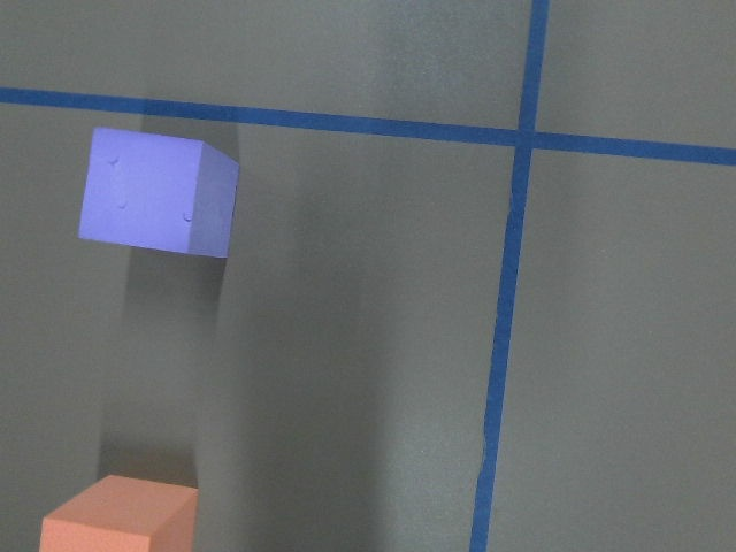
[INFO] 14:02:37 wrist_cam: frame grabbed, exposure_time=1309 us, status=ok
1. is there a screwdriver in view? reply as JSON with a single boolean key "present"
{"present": false}
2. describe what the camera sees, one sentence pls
Two coloured blocks, one purple-blue and one orange, sit on a grey surface marked with crossing blue lines.
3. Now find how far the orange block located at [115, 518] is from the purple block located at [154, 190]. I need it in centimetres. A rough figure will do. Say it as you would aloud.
eighteen centimetres
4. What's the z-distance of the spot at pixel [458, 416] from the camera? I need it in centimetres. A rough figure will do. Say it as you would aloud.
thirty-three centimetres
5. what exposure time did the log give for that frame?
The log gives an exposure time of 1309 us.
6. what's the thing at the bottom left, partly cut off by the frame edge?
It's an orange block.
